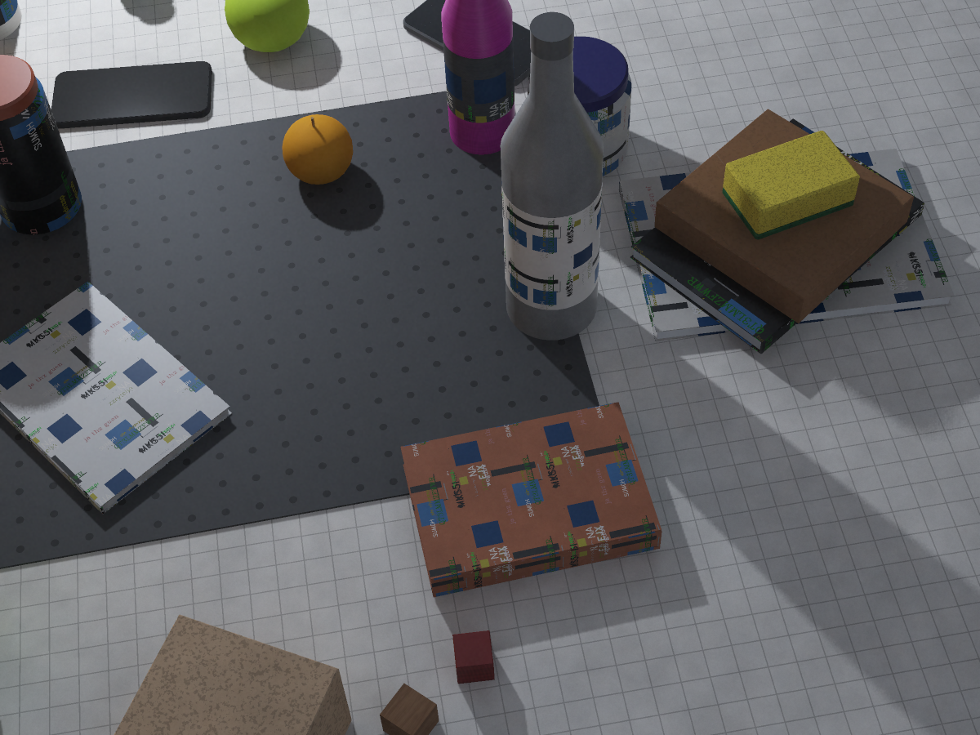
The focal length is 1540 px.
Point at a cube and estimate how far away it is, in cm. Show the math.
Position in the image: (474, 657)
Edges: (471, 632), (476, 681)
Size in pixels = √((476 - 471)² + (681 - 632)²) = 49 px
Actual size ≈ 3.4 cm
Distance = focal length · actual size / size in pixels = 1540 · 3.4 / 49 = 106.9 cm
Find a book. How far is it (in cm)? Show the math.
Position in the image: (529, 499)
Edges: (417, 522), (642, 473)
Size in pixels = √((642 - 417)² + (522 - 473)²) = 230 px
Actual size ≈ 17.2 cm
Distance = focal length · actual size / size in pixels = 1540 · 17.2 / 230 = 115.2 cm
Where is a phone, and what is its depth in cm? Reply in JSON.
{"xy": [132, 94], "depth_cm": 144.2}
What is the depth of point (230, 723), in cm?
98.8
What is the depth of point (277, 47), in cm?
145.4
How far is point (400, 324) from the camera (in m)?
1.279
